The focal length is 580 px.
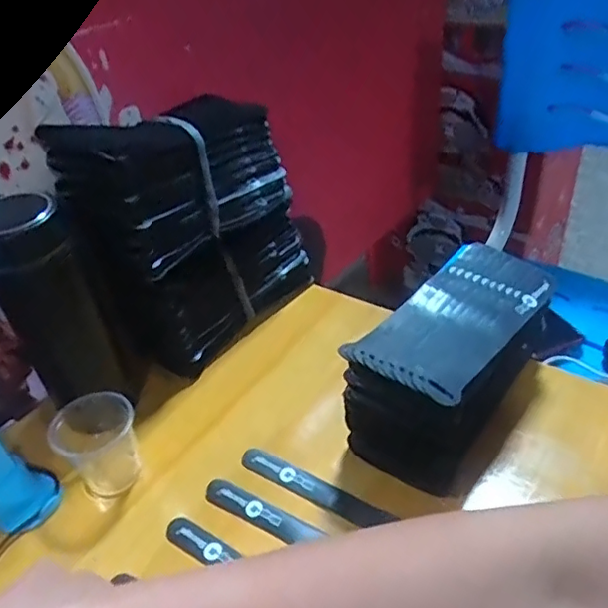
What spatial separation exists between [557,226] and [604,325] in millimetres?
725

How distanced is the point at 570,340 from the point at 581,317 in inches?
4.26

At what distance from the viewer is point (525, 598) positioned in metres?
0.245

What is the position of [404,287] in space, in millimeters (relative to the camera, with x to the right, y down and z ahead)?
(263, -43, 1538)

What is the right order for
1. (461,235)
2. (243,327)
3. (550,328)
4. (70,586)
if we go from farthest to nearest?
(461,235) > (550,328) > (243,327) > (70,586)

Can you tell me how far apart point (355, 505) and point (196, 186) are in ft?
1.098

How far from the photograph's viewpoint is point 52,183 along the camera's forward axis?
0.560 meters

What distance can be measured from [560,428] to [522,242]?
85.0cm

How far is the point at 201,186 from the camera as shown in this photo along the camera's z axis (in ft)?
1.896

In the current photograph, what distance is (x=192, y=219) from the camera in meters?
0.591

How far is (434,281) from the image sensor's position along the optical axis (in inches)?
20.32

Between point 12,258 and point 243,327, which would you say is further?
point 243,327

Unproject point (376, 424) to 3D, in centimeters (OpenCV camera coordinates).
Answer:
(5.5, 9.2, 44.7)

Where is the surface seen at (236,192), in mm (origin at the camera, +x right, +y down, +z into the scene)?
(-71, -118, 621)

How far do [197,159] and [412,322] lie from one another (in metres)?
0.275

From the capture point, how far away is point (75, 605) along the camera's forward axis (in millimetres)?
287

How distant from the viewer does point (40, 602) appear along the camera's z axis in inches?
11.53

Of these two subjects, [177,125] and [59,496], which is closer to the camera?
[59,496]

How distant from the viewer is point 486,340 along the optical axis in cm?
43.6

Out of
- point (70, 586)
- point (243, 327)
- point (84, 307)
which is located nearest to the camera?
point (70, 586)

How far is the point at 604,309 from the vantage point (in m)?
0.806

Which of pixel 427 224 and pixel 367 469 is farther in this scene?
pixel 427 224

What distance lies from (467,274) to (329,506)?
0.236 metres
